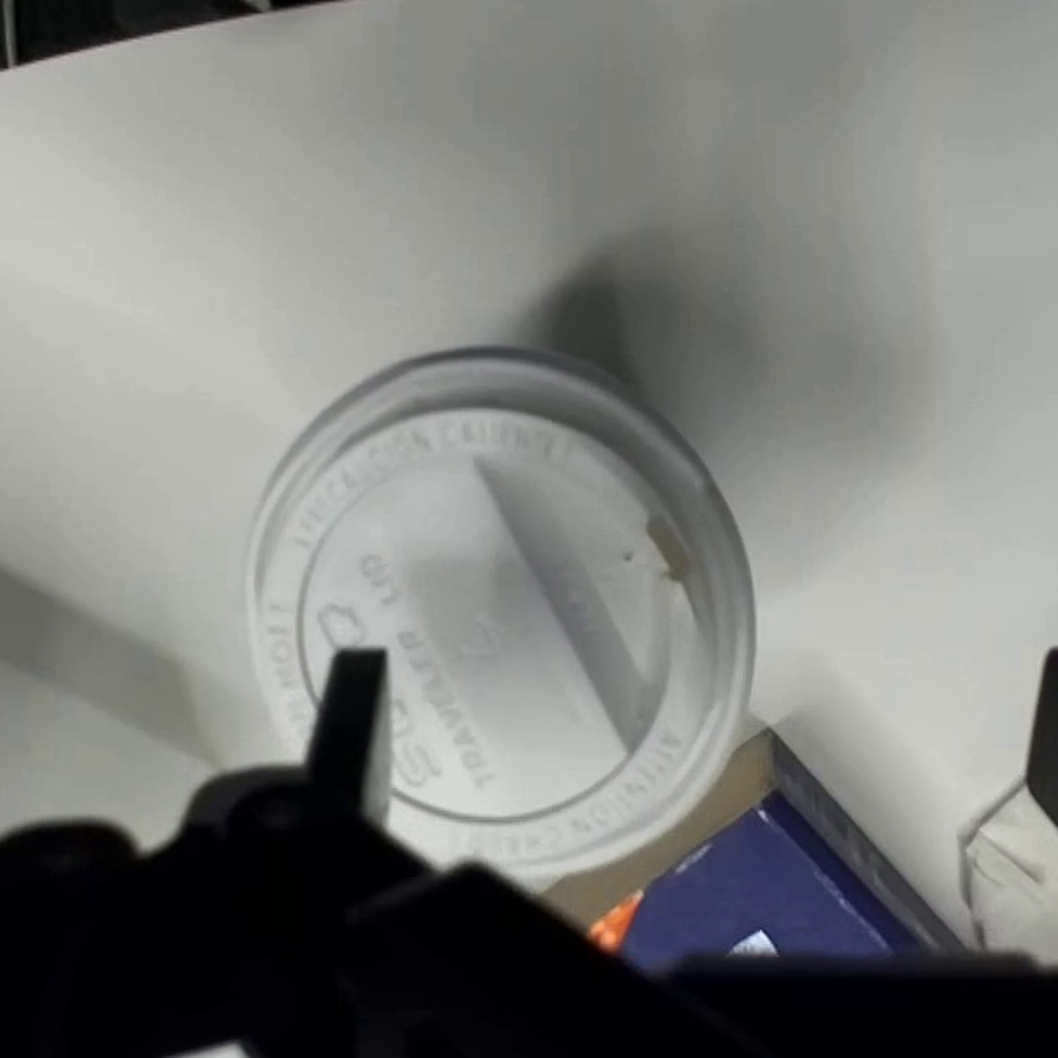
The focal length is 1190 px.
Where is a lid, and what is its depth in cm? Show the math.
Position in the image: (498, 539)
Endpoints: (307, 433), (709, 784)
Apparent size = √((709 - 307)² + (784 - 433)²) = 534 px
Real size ≈ 8.9 cm
Depth = focal length × real size / apparent size = 1190 × 8.9 / 534 = 19.8 cm
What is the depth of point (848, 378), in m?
0.296
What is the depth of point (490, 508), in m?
0.194
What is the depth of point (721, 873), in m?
0.275
